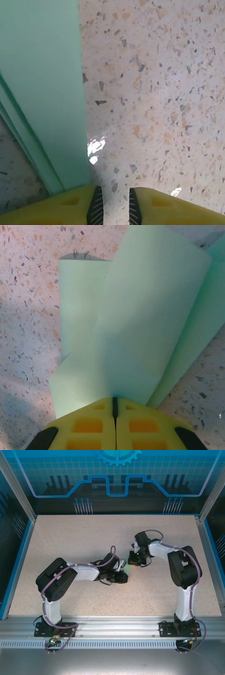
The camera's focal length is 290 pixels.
[INFO] farther of the paper at 13,29 and pixel 132,43: Pixel 132,43.
[INFO] pixel 49,169 distance from viewpoint: 8.5 centimetres.
[INFO] range pixel 49,169 to pixel 224,206: 10.3 centimetres.
[INFO] pixel 169,65 distance to camera: 11.1 centimetres.
